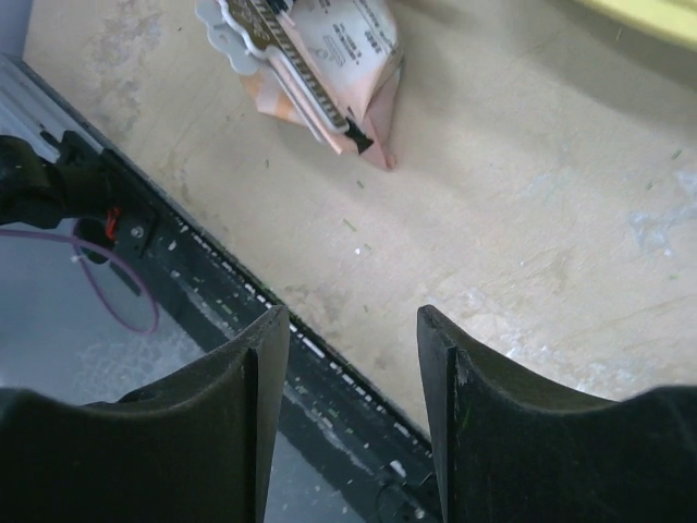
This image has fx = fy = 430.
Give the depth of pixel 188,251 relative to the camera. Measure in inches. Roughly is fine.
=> about 20 inches
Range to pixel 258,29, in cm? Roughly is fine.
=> about 23 centimeters
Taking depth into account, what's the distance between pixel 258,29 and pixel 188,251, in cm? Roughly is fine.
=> about 32 centimeters
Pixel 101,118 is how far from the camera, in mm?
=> about 539 millimeters
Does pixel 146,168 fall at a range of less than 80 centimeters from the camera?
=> yes
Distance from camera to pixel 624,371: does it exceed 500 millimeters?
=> no
